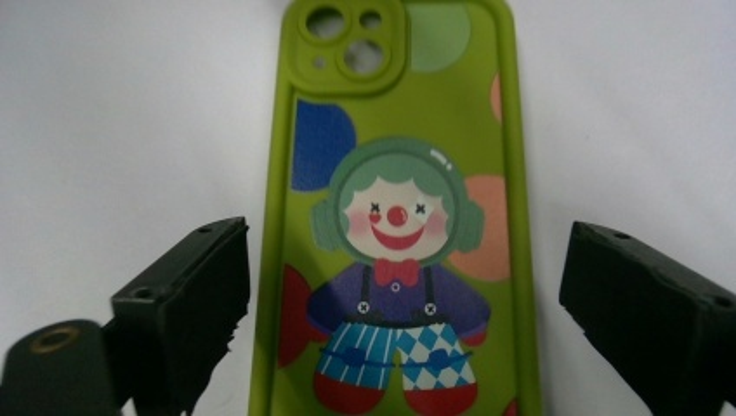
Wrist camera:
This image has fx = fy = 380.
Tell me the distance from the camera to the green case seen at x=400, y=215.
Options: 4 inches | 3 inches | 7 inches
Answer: 4 inches
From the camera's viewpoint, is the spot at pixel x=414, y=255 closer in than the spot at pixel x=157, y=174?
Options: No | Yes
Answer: Yes
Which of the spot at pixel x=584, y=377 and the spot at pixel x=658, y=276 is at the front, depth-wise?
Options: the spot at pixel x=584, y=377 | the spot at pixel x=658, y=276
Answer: the spot at pixel x=658, y=276
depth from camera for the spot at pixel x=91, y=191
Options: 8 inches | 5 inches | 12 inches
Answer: 5 inches
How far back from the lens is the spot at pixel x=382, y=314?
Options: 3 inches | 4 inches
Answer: 4 inches
